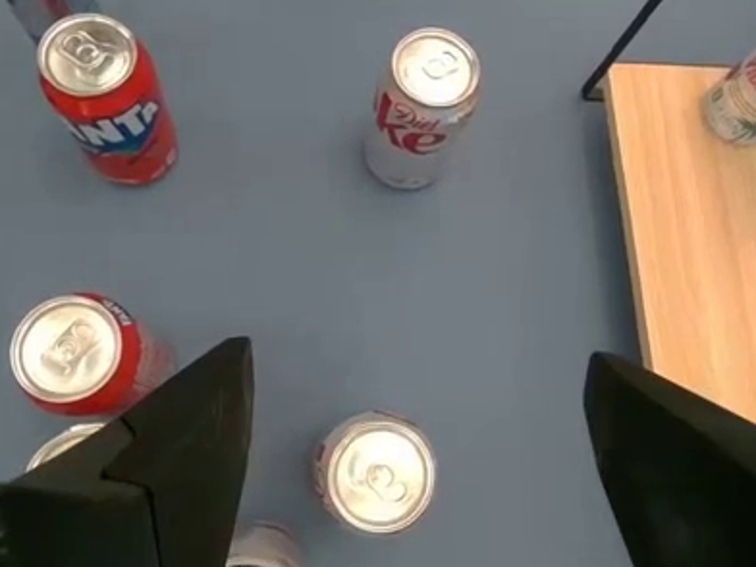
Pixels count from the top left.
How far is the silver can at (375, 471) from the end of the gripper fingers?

23.2cm

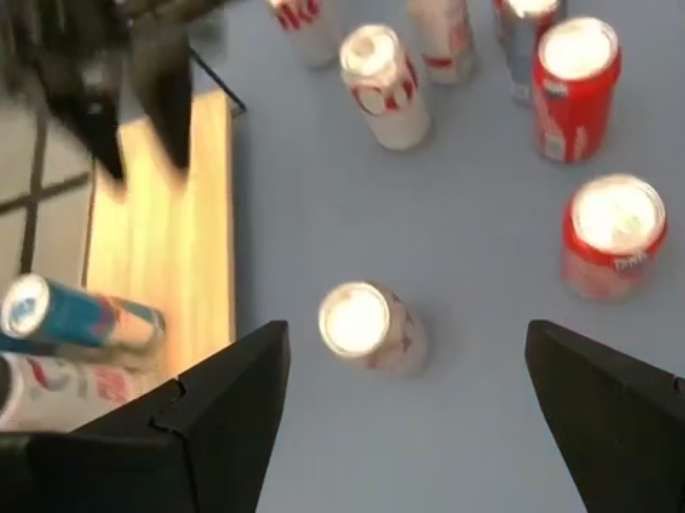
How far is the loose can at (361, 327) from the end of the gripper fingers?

21.1cm

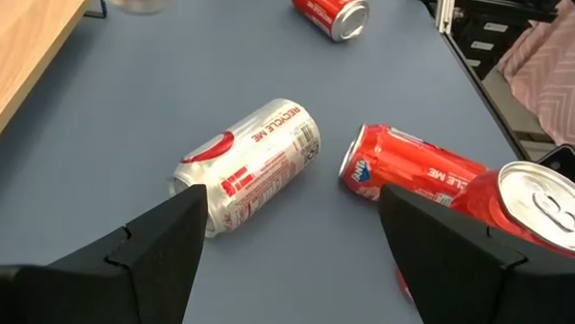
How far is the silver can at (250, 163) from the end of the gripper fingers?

12.8cm

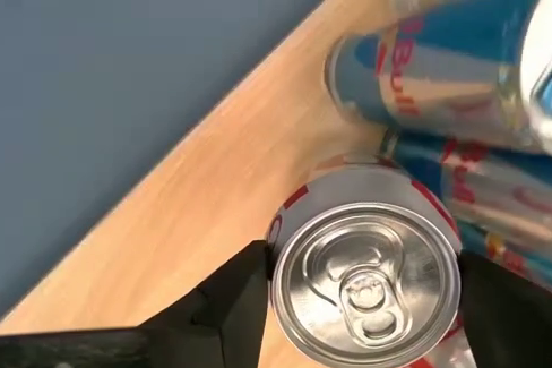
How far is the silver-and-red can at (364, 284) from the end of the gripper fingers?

0.8cm

